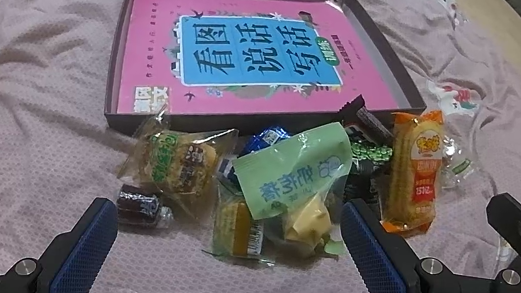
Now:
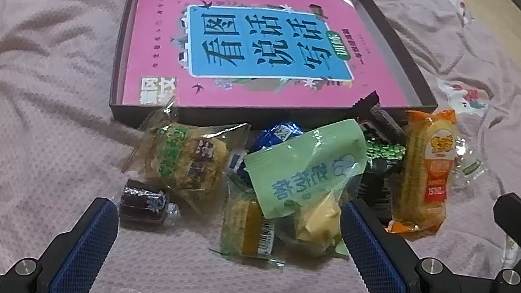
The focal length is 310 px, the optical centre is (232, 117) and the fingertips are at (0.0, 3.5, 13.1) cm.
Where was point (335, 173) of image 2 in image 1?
[321, 175]
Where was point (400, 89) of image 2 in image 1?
[390, 92]
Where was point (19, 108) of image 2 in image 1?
[19, 118]
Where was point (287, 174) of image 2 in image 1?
[273, 176]
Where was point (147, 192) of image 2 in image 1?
[141, 196]
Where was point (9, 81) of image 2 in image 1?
[8, 92]
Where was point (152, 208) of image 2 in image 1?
[146, 211]
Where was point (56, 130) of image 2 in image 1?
[55, 139]
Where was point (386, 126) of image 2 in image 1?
[372, 128]
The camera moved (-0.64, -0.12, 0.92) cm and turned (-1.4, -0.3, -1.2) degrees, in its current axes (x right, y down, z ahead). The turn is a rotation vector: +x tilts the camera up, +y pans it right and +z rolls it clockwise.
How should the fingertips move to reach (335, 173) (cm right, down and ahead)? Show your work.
In image 1: (321, 175)
Lens distortion: too large to triangulate
Depth ≈ 18.4 cm
Right of the camera ≈ 6.5 cm
Down from the camera ≈ 3.5 cm
From the fingertips = (right, down, depth) − fingertips = (6.5, 3.5, 18.4) − (0.0, 3.5, 13.1) = (6.5, 0.0, 5.3) cm
If I closed now, would that point be between the fingertips? no
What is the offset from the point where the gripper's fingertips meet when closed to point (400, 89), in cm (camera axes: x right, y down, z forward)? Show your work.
In image 1: (390, 92)
Lens distortion: too large to triangulate
Depth ≈ 30.8 cm
Right of the camera ≈ 18.8 cm
Down from the camera ≈ -3.1 cm
From the fingertips = (right, down, depth) − fingertips = (18.8, -3.1, 30.8) − (0.0, 3.5, 13.1) = (18.8, -6.6, 17.7) cm
If I closed now, would that point be between the fingertips? no
